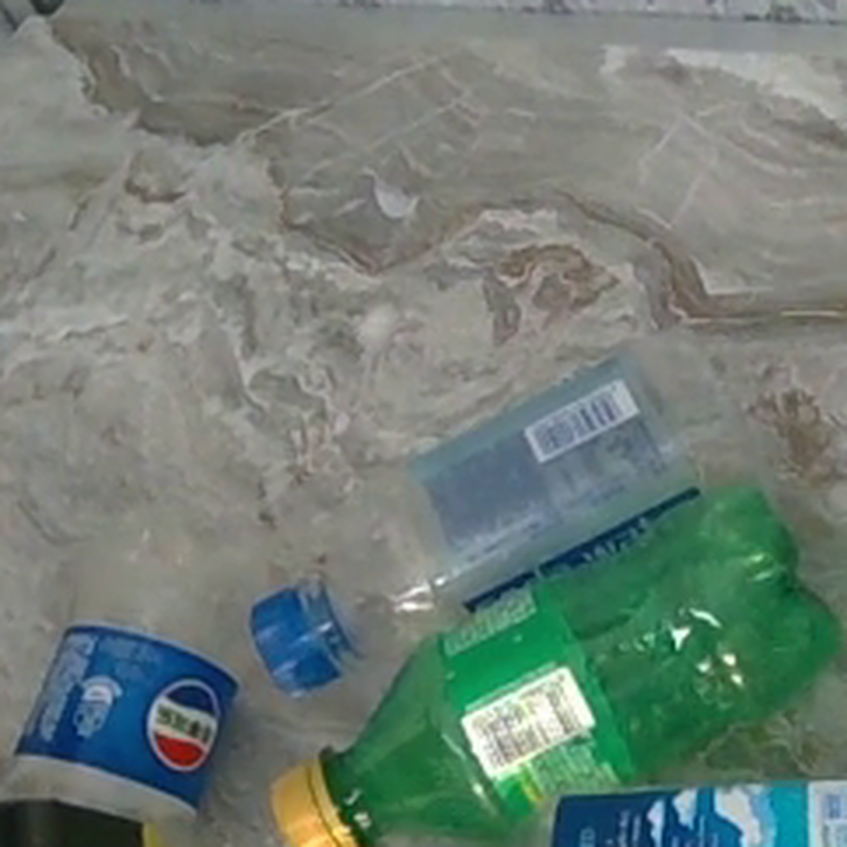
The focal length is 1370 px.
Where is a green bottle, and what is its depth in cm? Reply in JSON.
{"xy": [610, 673], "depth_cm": 35.0}
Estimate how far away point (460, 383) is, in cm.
50.7
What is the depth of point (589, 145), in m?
0.560
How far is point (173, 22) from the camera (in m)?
0.737
